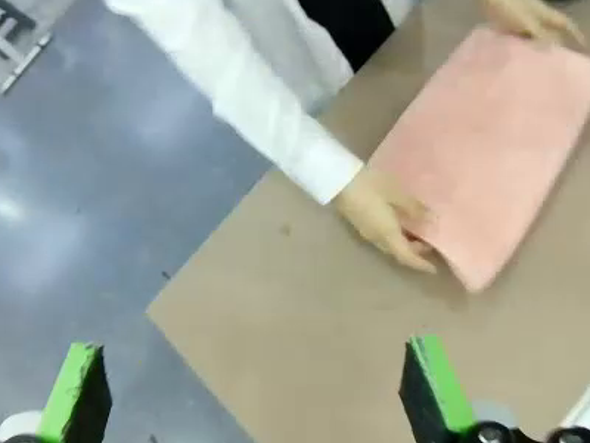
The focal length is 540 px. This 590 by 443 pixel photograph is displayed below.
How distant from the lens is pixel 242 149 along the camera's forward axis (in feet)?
6.747

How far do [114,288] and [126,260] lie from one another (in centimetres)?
12.2

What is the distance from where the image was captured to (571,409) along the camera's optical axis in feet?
1.920

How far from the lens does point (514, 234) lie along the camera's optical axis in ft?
2.218

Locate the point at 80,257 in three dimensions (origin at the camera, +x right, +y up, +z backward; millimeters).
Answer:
(-905, -158, -2130)

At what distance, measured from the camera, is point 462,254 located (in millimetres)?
680

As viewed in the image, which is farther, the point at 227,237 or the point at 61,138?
the point at 61,138

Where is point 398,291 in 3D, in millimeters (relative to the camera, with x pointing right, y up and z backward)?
(145, -98, -731)

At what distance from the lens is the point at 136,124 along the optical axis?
2.328m

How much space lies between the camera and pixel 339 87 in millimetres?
909

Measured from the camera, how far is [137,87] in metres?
2.433

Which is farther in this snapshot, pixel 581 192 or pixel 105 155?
pixel 105 155

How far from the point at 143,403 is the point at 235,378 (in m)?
1.182

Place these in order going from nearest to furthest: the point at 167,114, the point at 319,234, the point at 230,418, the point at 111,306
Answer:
the point at 319,234
the point at 230,418
the point at 111,306
the point at 167,114

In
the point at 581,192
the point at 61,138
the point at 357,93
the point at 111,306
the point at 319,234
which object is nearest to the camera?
the point at 581,192

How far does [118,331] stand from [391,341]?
1.476 metres

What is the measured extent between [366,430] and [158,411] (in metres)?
1.277

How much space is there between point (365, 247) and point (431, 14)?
45.6 cm

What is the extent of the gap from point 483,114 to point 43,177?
2265mm

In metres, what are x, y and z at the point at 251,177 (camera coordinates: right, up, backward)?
(-0.162, 0.163, -1.991)

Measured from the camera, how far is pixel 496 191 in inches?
27.79

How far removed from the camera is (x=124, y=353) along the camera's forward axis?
6.162 ft

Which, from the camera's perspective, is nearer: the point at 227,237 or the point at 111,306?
the point at 227,237
